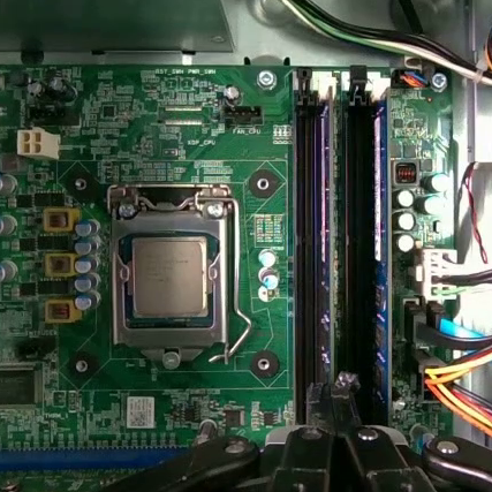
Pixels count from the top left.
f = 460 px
(1) In image coordinates, must the processor socket move up or down to reach the green circuit board located at (165, 114)?
Solution: Up
(2) Considering only width, is the processor socket too wide to pass between fingers opened to 1.3 centimetres?
Solution: Yes
